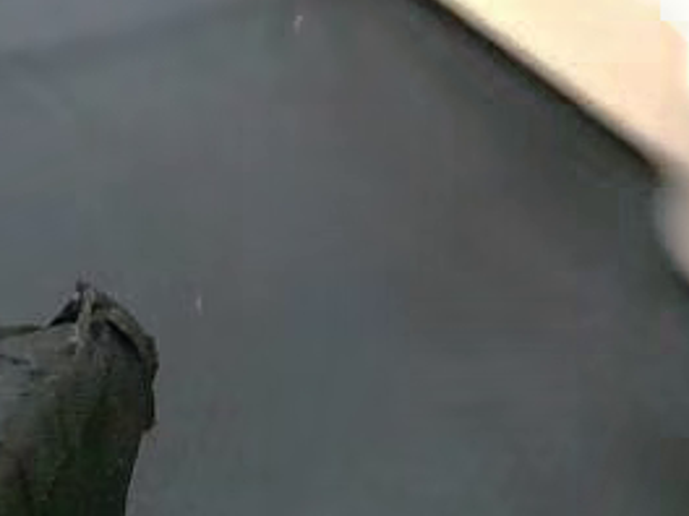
The depth of pixel (48, 37) is 265 mm.
Seen from the camera, pixel (384, 87) lies at a depth of 253 mm.
The 3D distance between pixel (118, 413) and pixel (48, 37) comes to 190 mm.
